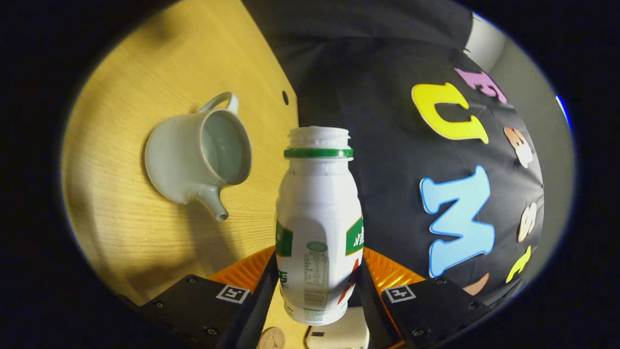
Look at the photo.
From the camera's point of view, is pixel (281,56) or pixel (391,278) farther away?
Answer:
pixel (281,56)
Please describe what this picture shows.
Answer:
A wide-angle view shows a white plastic bottle between the jaws of a gripper, with a pale teapot without a lid on a wooden surface and colourful letters on a black backdrop.
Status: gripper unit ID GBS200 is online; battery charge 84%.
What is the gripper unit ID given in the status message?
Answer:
The unit ID is GBS200.
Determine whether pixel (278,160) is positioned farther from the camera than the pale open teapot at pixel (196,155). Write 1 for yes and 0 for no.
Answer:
1
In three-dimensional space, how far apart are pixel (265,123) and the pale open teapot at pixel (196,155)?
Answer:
~0.324 metres
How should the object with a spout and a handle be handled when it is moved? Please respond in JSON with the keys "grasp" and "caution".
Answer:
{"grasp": "Hold it securely by the handle or around the body.", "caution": "Avoid knocking the spout, and keep it upright if it contains liquid."}
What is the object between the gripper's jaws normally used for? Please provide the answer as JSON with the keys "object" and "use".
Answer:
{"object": "plastic bottle", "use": "holding and pouring a drink or another liquid"}
